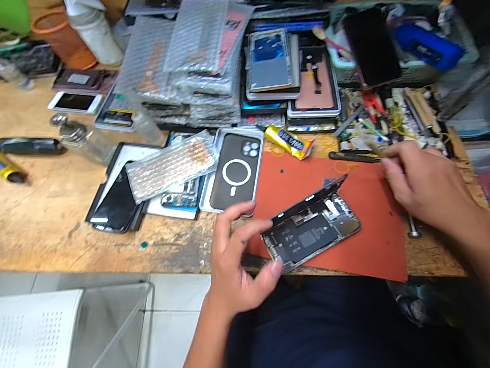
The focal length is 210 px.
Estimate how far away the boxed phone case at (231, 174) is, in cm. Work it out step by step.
Edges: (233, 127), (219, 212)
Physical span ~ 17.4 cm
Span in pixels = sqrt((233 - 219)**2 + (212 - 127)**2) = 86 px
Distance = focal length * physical span / span in pixels = 210 * 17.4 / 86 = 42.5 cm
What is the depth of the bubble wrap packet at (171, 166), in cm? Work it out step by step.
Edges: (130, 186), (215, 148)
Physical span ~ 18.8 cm
Span in pixels = sqrt((215 - 130)**2 + (186 - 148)**2) = 93 px
Distance = focal length * physical span / span in pixels = 210 * 18.8 / 93 = 42.5 cm
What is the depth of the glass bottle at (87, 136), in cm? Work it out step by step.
Edges: (49, 120), (113, 155)
Physical span ~ 13.7 cm
Span in pixels = sqrt((113 - 49)**2 + (155 - 120)**2) = 73 px
Distance = focal length * physical span / span in pixels = 210 * 13.7 / 73 = 39.4 cm
